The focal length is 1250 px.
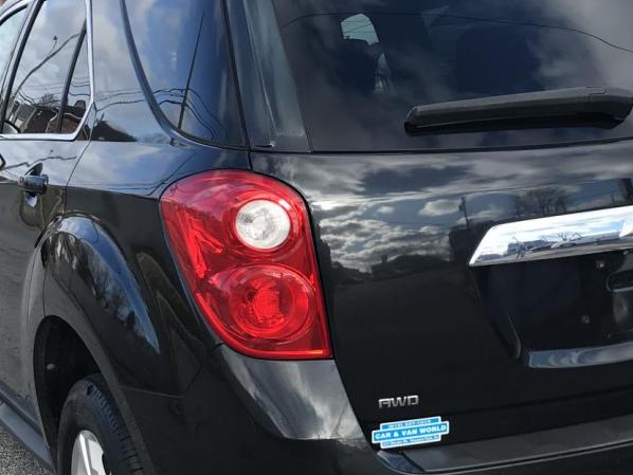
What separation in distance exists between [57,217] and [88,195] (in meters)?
0.22

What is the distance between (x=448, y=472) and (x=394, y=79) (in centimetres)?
83

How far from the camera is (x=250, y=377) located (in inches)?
98.1

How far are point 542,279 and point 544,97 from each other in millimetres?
407

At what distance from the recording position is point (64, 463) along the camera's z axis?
3.34 meters

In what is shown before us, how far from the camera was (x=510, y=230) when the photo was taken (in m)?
2.53

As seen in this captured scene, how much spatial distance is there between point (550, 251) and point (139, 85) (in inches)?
44.2

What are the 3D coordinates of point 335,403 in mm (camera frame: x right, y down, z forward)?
(37, 329, 2466)

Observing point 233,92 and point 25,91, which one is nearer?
point 233,92

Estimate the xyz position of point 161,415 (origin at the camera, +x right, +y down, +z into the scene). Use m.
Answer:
(-0.33, 0.38, 2.70)

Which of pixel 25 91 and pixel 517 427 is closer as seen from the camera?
pixel 517 427

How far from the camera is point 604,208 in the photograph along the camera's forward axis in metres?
2.59

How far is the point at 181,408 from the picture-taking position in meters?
2.63

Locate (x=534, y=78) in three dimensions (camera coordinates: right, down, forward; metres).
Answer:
(0.48, -0.35, 2.76)

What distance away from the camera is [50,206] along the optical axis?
3.36 metres

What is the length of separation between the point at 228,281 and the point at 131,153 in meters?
0.58

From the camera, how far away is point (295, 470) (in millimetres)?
2455

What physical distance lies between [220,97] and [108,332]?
60cm

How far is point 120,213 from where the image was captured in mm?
2886

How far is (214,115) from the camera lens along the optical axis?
270cm

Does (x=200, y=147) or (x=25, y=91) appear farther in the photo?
(x=25, y=91)
